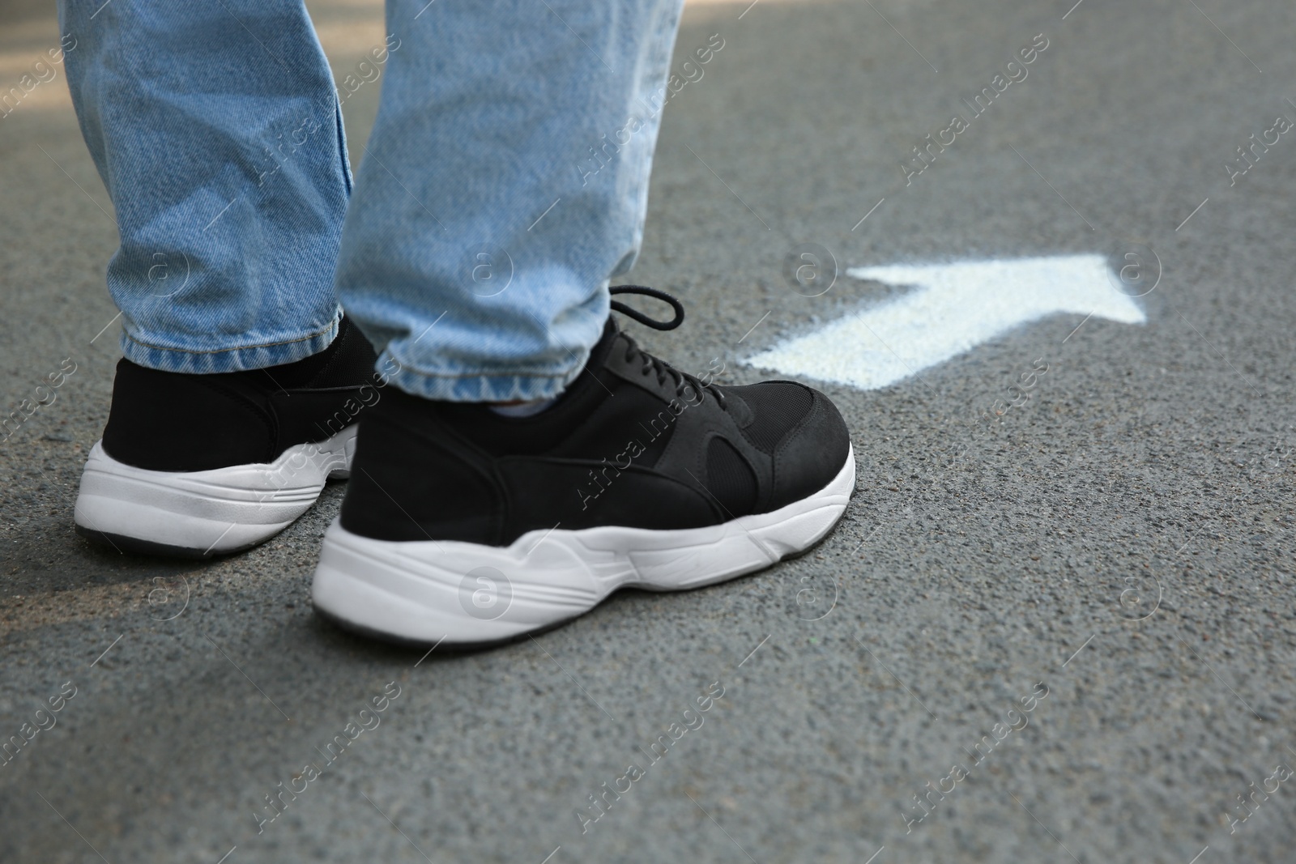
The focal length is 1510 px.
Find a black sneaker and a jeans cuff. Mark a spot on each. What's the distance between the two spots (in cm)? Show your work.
Black sneaker: at (576, 499), depth ≈ 74.2 cm
Jeans cuff: at (228, 355), depth ≈ 79.6 cm
Offset across the image ≈ 20.0 cm
Depth offset = 79.6 - 74.2 = 5.4 cm
Straight-line distance = √(offset across the image² + depth offset²) = √(20.0² + 5.4²) = 20.7 cm
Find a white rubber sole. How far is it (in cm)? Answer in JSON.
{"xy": [548, 570], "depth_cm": 73.8}
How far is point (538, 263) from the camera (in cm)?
68.3
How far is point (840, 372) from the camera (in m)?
1.062
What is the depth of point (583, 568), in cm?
75.1
